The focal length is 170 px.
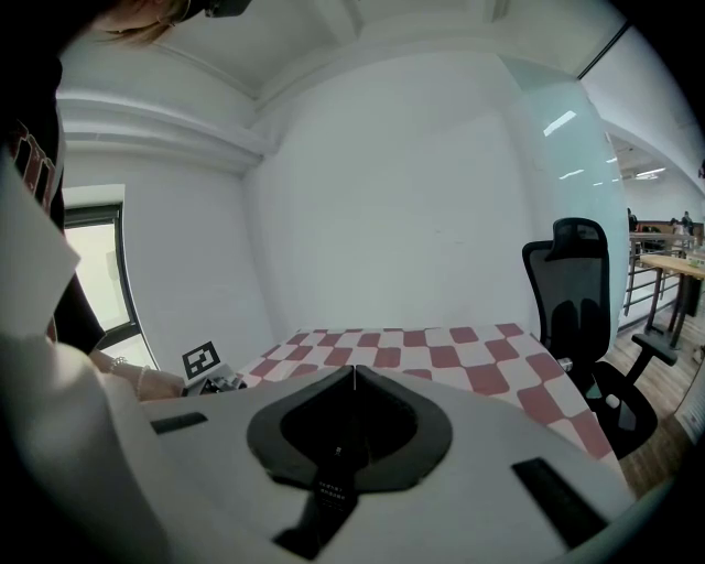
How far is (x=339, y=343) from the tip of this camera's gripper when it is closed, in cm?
42.8

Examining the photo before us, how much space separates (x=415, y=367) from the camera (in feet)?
1.110

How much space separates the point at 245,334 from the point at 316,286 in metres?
0.788

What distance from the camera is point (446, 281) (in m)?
0.943

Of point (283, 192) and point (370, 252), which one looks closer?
point (370, 252)

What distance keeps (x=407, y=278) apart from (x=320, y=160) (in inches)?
40.65

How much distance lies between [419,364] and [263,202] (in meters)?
1.603

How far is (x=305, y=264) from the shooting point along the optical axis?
1.264 m

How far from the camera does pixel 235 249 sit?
127.1cm

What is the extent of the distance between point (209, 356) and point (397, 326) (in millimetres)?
1088

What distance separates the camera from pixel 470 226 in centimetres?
82.3

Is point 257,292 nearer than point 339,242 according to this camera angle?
No

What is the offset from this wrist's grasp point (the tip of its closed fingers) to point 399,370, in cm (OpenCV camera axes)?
(10.7, 14.2, 23.2)

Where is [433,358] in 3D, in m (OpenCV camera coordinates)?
(0.186, 0.179, 0.352)

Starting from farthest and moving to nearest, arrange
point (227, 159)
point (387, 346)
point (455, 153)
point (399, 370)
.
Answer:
point (227, 159), point (455, 153), point (387, 346), point (399, 370)

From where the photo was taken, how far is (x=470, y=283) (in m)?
0.894

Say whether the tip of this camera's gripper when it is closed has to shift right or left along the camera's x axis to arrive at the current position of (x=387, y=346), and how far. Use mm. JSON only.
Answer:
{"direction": "right", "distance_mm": 99}

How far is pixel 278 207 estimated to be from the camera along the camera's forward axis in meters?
1.239

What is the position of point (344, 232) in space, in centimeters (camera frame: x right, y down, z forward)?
(-6.9, -33.8, 109.9)

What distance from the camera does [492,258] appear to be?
815mm

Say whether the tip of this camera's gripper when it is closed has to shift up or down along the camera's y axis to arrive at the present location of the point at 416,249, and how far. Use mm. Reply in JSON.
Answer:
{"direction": "up", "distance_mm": 256}

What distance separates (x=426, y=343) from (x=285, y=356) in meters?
0.419

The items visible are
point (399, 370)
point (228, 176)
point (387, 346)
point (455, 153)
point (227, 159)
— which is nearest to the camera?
point (399, 370)

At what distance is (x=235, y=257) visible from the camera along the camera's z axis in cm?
126.9

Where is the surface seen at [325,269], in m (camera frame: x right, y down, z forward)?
(-0.213, -0.100, 1.213)

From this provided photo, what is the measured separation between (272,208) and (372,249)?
93.0 cm

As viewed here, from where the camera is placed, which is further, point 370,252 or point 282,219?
point 282,219
